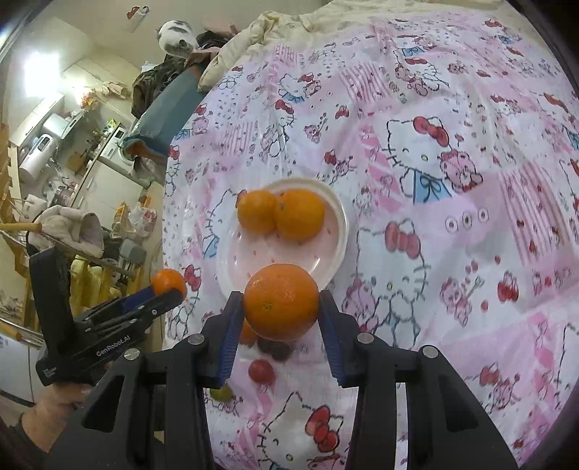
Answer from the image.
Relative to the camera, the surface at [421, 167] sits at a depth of 20.8 cm.
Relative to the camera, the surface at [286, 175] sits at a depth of 34.0 cm.
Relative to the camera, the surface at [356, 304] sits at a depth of 21.3 cm.
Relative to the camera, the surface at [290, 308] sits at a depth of 10.3 cm.
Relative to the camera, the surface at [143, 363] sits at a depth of 6.1 cm.
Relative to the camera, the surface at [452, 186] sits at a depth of 18.9 cm.
